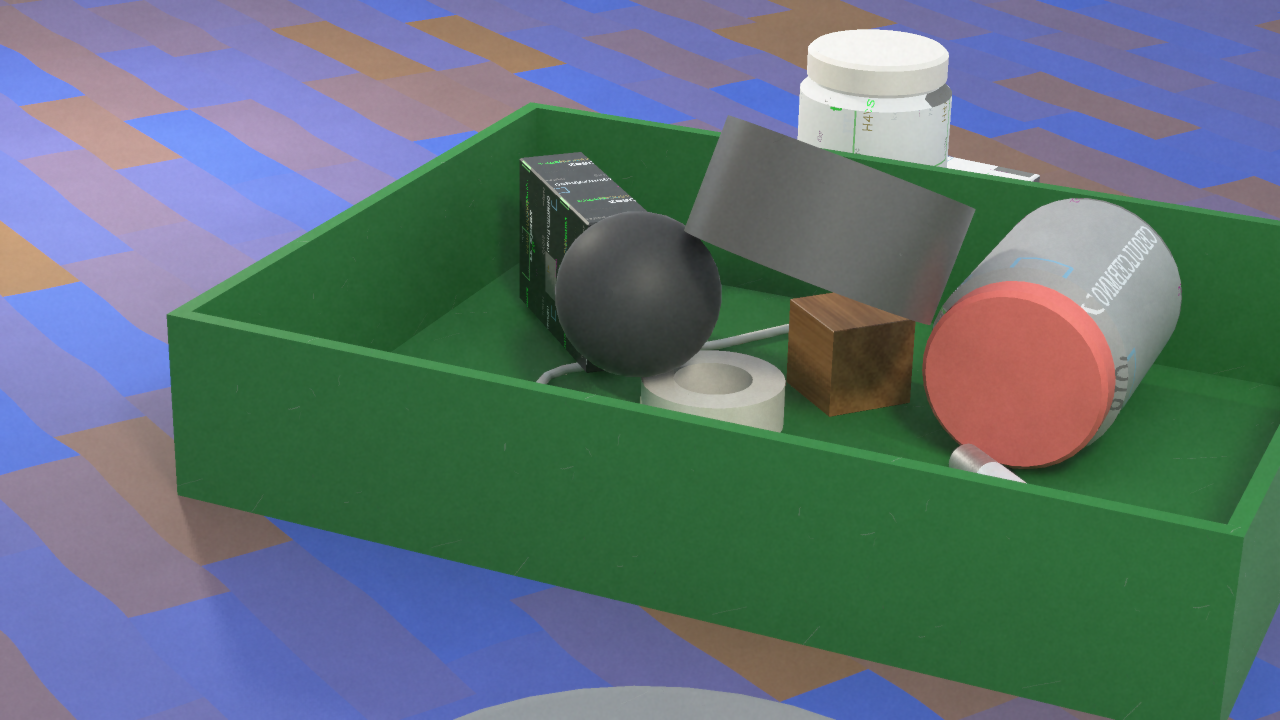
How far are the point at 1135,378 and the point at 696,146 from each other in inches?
10.15

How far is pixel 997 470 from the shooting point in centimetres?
93.5

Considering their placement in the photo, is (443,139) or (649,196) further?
(443,139)

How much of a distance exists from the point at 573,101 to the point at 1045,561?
0.681 m

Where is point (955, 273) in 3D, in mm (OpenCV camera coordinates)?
(141, -39, 1094)

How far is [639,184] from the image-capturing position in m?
1.146

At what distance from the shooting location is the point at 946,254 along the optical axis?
93.1 cm

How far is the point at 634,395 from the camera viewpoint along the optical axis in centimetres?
102.7

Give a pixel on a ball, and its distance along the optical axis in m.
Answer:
[638, 294], 0.948 m

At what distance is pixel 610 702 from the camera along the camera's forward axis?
2.515 feet

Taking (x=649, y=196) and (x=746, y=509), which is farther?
(x=649, y=196)

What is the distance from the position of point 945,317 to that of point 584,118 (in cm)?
26.2

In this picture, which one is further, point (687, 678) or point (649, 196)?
point (649, 196)

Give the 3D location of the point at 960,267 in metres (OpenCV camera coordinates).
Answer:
(0.143, -0.041, 1.092)

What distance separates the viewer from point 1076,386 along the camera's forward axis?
0.936 meters

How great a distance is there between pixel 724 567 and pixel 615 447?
0.056 m

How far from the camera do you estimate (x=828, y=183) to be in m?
0.904

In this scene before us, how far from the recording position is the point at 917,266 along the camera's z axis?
0.919 meters
